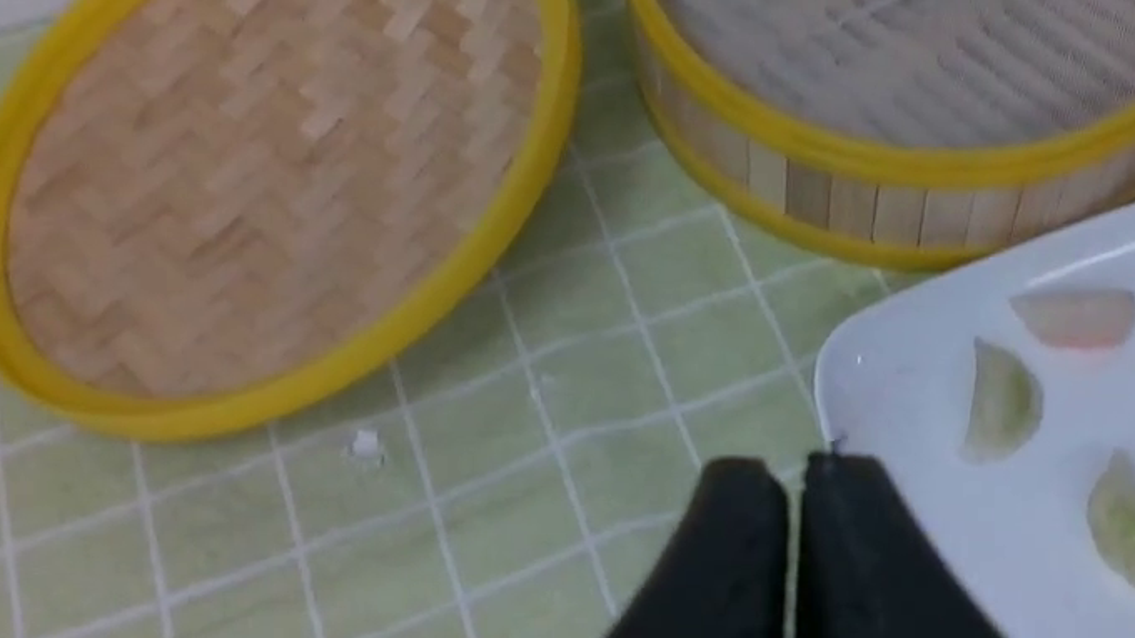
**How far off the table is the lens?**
0.514 meters

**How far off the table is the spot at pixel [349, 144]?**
0.027 meters

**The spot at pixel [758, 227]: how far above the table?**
0.000 meters

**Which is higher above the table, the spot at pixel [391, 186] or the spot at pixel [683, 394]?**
The spot at pixel [391, 186]

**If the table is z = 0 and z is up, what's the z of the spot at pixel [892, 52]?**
0.025 meters

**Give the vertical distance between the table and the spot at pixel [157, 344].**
0.022 meters

